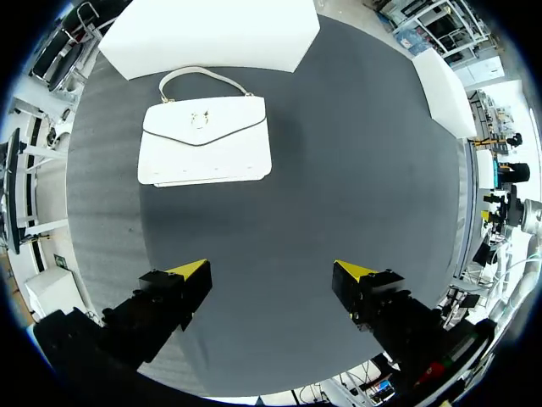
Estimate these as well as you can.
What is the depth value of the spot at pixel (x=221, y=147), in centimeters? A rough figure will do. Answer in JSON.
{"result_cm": 23}

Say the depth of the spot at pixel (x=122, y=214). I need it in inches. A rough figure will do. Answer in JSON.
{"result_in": 10}

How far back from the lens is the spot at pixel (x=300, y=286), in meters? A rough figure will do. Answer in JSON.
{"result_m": 0.34}

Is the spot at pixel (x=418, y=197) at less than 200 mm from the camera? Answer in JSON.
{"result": false}

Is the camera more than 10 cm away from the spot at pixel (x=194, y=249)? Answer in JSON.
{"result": true}

